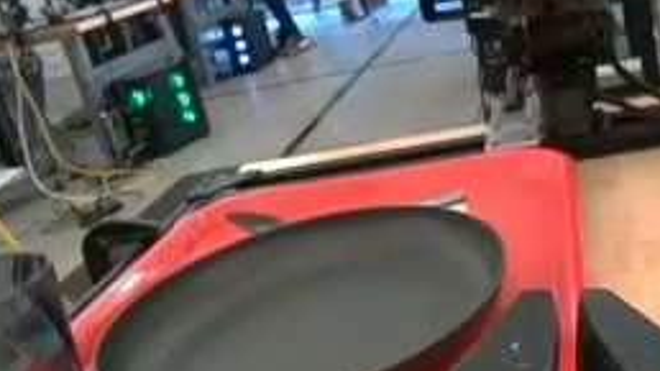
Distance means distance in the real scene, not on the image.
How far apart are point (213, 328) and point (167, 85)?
4.75 m

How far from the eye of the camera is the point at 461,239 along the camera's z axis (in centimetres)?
55.1

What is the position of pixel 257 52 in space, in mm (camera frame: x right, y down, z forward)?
(-496, -968, 6251)

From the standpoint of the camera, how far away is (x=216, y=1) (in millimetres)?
6322

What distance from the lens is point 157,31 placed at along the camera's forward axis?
5835 millimetres

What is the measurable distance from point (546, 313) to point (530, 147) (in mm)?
649

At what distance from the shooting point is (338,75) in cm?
569.6

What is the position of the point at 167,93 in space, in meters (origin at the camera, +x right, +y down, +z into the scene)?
(-0.927, -0.545, 5.182)

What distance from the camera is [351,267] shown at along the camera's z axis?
0.60 meters

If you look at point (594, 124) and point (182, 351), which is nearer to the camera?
point (182, 351)

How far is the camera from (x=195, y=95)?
5.33 m

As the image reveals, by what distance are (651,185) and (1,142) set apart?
493.3 centimetres

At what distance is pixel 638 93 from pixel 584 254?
0.925 feet

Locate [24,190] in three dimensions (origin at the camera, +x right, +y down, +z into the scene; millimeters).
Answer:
(-1667, 30, 5020)

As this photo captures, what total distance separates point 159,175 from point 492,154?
13.387 ft

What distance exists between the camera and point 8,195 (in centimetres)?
499.5

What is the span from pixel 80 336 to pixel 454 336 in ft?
0.94

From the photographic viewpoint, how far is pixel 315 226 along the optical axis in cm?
63.2

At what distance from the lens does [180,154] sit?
5002 millimetres
